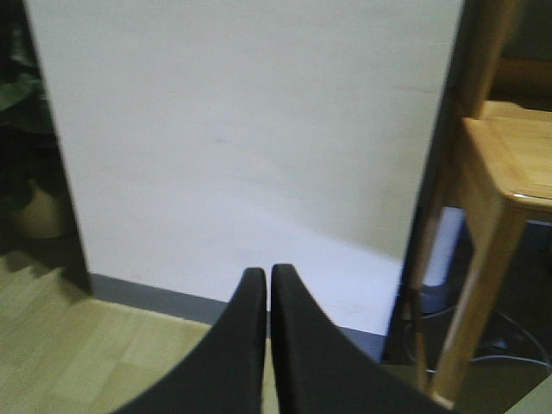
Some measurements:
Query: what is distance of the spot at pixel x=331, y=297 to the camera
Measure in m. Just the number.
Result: 1.128
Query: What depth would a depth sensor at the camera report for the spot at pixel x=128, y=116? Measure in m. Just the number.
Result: 1.010
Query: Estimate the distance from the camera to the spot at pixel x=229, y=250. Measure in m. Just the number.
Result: 1.133
